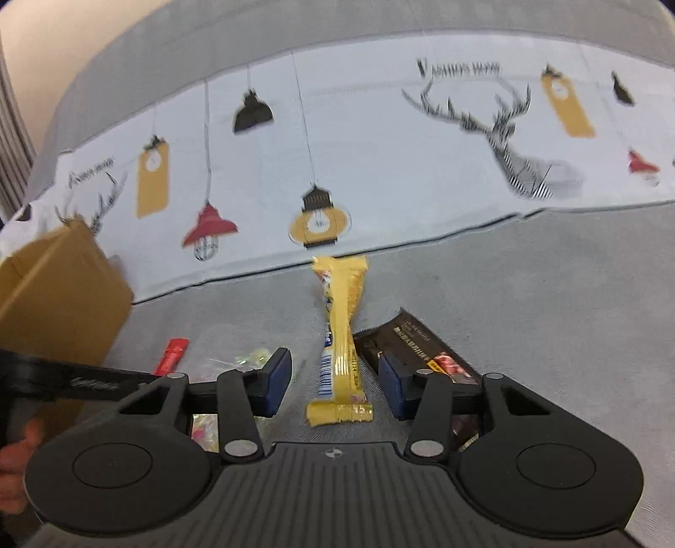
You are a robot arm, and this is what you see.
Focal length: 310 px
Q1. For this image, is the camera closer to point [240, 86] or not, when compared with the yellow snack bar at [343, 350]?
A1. No.

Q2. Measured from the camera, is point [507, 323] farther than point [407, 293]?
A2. No.

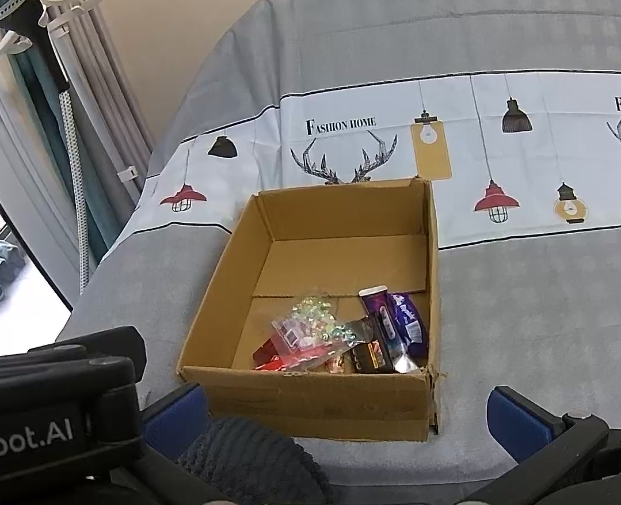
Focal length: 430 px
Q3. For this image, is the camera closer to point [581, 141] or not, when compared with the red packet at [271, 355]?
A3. No.

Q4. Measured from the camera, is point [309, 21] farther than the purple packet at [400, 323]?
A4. Yes.

